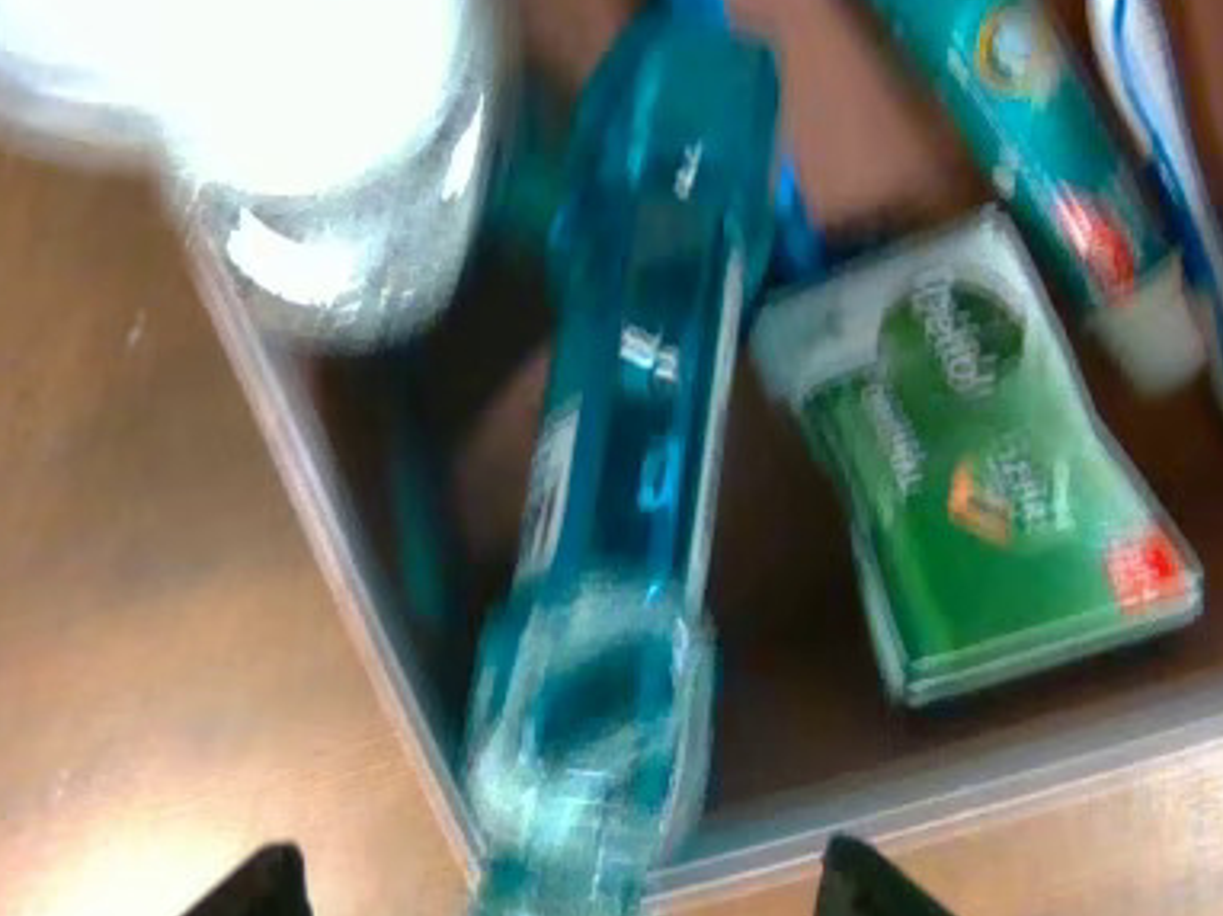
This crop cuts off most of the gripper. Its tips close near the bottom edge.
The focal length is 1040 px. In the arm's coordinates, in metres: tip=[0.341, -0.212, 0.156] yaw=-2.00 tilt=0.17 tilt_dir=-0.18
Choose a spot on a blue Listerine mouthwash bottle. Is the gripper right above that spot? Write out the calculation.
Blue Listerine mouthwash bottle: at (593, 651)
Going straight down, the gripper lands at: (585, 664)
Error right in the picture ≈ 0.000 m
Error up in the picture ≈ 0.001 m
Picture right, in the arm's axes = (cos(yaw), sin(yaw)) = (cos(-2.00), sin(-2.00)) = (-0.416, -0.909)
Picture up, in the arm's axes = (-sin(yaw), cos(yaw)) = (0.909, -0.416)
Move = error right × picture right + error up × picture up = 0.000 × (-0.416, -0.909) + 0.001 × (0.909, -0.416) = (0.001, 0.000) m
Goal = tip + move = (0.341, -0.212) + (0.001, 0.000) = (0.342, -0.212) m
Length of the move = √(0.001² + 0.000²) = 0.001 m
Lined up (within 0.02 m)? 0.001 < 0.02, so yes
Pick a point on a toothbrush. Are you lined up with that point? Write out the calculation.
Toothbrush: at (1128, 27)
Going straight down, the gripper lands at: (585, 664)
Error right in the picture ≈ 0.108 m
Error up in the picture ≈ 0.099 m
Picture right, in the arm's axes = (cos(yaw), sin(yaw)) = (cos(-2.00), sin(-2.00)) = (-0.416, -0.909)
Picture up, in the arm's axes = (-sin(yaw), cos(yaw)) = (0.909, -0.416)
Move = error right × picture right + error up × picture up = 0.108 × (-0.416, -0.909) + 0.099 × (0.909, -0.416) = (0.045, -0.139) m
Goal = tip + move = (0.341, -0.212) + (0.045, -0.139) = (0.386, -0.351) m
Length of the move = √(0.045² + (-0.139)²) = 0.146 m
Lined up (within 0.02 m)? 0.146 ≥ 0.02, so no
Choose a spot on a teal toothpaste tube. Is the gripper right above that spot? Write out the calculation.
Teal toothpaste tube: at (1086, 222)
Going straight down, the gripper lands at: (585, 664)
Error right in the picture ≈ 0.103 m
Error up in the picture ≈ 0.059 m
Picture right, in the arm's axes = (cos(yaw), sin(yaw)) = (cos(-2.00), sin(-2.00)) = (-0.416, -0.909)
Picture up, in the arm's axes = (-sin(yaw), cos(yaw)) = (0.909, -0.416)
Move = error right × picture right + error up × picture up = 0.103 × (-0.416, -0.909) + 0.059 × (0.909, -0.416) = (0.011, -0.118) m
Goal = tip + move = (0.341, -0.212) + (0.011, -0.118) = (0.352, -0.330) m
Length of the move = √(0.011² + (-0.118)²) = 0.119 m
Lined up (within 0.02 m)? 0.119 ≥ 0.02, so no
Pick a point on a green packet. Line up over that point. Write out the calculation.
Green packet: at (1029, 568)
Going straight down, the gripper lands at: (585, 664)
Error right in the picture ≈ 0.080 m
Error up in the picture ≈ -0.003 m
Picture right, in the arm's axes = (cos(yaw), sin(yaw)) = (cos(-2.00), sin(-2.00)) = (-0.416, -0.909)
Picture up, in the arm's axes = (-sin(yaw), cos(yaw)) = (0.909, -0.416)
Move = error right × picture right + error up × picture up = 0.080 × (-0.416, -0.909) + (-0.003) × (0.909, -0.416) = (-0.036, -0.071) m
Goal = tip + move = (0.341, -0.212) + (-0.036, -0.071) = (0.305, -0.283) m
Length of the move = √((-0.036)² + (-0.071)²) = 0.080 m
Already lined up (within 0.02 m)? 0.080 ≥ 0.02, so no
